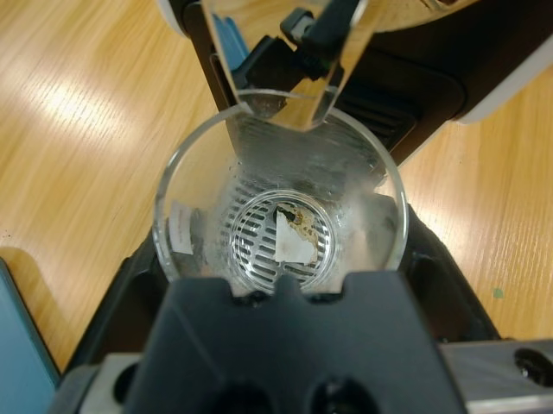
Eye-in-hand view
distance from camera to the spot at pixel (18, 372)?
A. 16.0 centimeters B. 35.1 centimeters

A

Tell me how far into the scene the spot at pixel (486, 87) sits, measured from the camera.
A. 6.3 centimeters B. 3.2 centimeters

A

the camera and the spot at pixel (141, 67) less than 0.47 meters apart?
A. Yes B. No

A

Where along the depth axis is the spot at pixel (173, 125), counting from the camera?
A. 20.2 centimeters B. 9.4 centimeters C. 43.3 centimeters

A

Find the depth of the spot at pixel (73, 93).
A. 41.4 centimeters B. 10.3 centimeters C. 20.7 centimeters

C

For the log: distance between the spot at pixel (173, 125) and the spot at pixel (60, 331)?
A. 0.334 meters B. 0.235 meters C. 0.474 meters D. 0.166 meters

D

